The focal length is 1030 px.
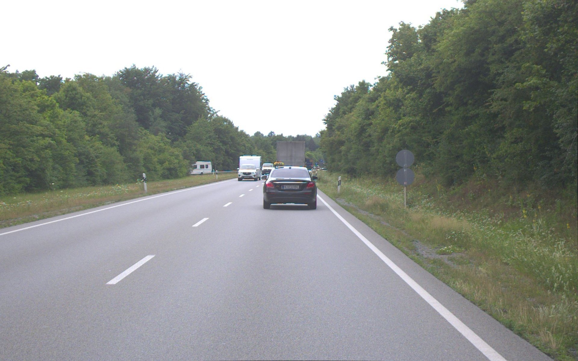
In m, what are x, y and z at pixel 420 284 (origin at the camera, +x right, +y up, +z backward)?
(1.70, -1.36, -13.12)

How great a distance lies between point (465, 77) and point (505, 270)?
21992 mm

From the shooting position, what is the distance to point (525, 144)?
29879mm

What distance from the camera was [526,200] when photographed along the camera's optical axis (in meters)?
30.0

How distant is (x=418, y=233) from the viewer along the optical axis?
76.3 ft

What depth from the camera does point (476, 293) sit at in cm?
1224

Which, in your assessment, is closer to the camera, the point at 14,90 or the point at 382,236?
the point at 382,236

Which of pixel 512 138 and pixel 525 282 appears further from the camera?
pixel 512 138

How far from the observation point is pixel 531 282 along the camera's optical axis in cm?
1376

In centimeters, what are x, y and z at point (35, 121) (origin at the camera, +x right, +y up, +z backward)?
(-1658, 365, -6802)

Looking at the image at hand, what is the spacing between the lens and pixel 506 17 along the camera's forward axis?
3247 cm

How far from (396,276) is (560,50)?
12326mm

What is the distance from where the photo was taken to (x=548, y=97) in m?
26.9

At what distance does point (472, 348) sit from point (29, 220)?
19.6 metres

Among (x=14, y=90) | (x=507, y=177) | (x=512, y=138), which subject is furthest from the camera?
(x=14, y=90)

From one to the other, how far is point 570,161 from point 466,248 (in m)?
9.40

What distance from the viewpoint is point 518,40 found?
30705mm

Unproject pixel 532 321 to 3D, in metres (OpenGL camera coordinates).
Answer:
(2.36, -1.38, -9.92)

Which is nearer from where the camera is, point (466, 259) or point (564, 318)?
point (564, 318)

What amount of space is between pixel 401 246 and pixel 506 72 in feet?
46.3

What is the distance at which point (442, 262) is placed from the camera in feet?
52.5

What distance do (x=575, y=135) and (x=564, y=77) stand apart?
4027 mm

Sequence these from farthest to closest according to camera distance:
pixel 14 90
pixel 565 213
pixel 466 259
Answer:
pixel 14 90 → pixel 565 213 → pixel 466 259
